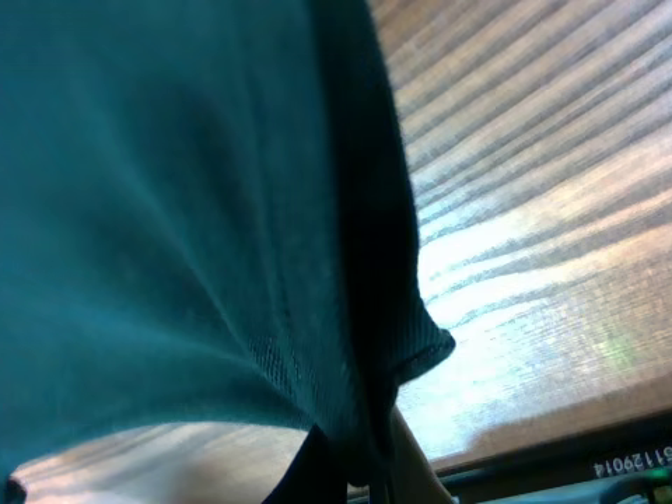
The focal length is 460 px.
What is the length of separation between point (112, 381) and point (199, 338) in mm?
102

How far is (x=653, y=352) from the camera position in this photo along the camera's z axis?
175 millimetres

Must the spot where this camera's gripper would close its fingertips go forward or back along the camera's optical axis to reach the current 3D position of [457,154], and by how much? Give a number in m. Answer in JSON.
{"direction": "forward", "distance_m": 0.057}

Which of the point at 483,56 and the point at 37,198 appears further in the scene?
the point at 37,198

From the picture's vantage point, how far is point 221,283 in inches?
7.86

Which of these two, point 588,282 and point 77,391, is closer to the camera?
point 588,282

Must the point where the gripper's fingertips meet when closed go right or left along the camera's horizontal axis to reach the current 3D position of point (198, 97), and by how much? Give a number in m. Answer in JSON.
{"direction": "left", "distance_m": 0.052}

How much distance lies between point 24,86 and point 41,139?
0.074ft

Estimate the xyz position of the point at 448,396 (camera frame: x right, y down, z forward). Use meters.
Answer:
(0.056, 0.072, 0.222)

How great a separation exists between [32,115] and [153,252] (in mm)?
73

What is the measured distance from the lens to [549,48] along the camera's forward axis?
127mm

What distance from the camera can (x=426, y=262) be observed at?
0.180 m

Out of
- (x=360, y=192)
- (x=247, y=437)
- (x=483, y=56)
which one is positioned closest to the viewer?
(x=483, y=56)

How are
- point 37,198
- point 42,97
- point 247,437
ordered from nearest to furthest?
point 42,97, point 37,198, point 247,437

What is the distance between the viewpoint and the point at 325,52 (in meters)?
0.138

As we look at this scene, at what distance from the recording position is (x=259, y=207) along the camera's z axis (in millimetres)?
172

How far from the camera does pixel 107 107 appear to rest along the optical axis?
177 mm

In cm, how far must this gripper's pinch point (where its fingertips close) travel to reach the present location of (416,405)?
14.9

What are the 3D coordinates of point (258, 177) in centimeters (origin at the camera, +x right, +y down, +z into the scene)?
(-2.8, -2.7, 16.6)

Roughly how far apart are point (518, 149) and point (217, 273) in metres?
0.130

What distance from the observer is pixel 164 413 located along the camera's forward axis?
29.8 centimetres

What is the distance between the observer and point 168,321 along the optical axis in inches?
9.33

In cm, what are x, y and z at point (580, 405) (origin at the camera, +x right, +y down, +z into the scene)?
(11.2, 7.0, 20.1)

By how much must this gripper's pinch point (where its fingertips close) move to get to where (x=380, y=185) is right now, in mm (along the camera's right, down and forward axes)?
(11, -57, 60)

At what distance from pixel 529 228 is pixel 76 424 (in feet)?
1.135

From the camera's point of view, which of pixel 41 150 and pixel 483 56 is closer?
pixel 483 56

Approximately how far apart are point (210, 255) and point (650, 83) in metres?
0.167
